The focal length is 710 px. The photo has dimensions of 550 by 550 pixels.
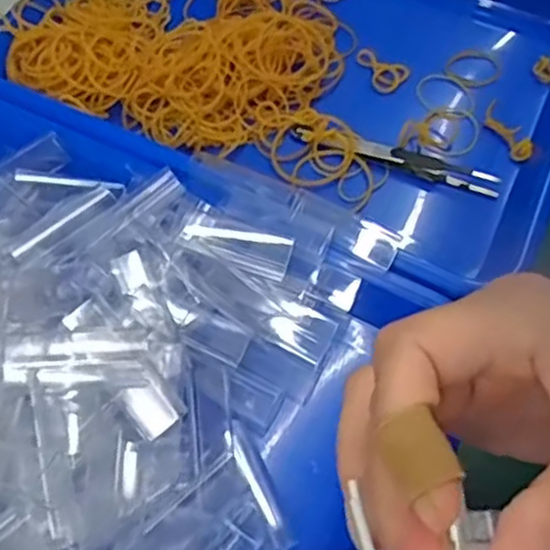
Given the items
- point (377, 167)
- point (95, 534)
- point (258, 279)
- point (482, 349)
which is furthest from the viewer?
point (377, 167)

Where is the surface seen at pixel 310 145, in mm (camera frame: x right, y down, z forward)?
(20, -73, 392)

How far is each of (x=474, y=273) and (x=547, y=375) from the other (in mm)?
166

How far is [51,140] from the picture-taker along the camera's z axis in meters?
0.36

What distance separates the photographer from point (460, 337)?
0.20m

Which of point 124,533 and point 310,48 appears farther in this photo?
point 310,48

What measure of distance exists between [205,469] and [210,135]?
18.0cm

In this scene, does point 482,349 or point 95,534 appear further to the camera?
point 95,534

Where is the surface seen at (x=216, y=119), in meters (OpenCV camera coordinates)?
(-0.033, -0.088, 0.396)

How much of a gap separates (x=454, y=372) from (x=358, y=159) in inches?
8.30

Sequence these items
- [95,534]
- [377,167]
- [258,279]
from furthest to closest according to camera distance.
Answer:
[377,167] → [258,279] → [95,534]

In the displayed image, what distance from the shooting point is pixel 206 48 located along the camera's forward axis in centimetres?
39.6

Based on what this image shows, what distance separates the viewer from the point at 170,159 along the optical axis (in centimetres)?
35.9

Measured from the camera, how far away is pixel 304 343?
1.114ft

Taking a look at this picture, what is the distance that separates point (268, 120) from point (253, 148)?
0.059 ft

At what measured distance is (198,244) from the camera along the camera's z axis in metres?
0.32

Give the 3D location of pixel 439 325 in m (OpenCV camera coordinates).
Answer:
(0.046, 0.013, 0.199)

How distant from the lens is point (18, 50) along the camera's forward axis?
0.41 metres

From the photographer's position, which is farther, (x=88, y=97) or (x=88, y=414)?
(x=88, y=97)

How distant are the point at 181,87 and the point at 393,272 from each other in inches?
6.40

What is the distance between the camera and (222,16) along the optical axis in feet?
1.42

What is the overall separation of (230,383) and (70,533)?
8.6 cm

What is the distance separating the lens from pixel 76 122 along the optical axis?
0.37 meters
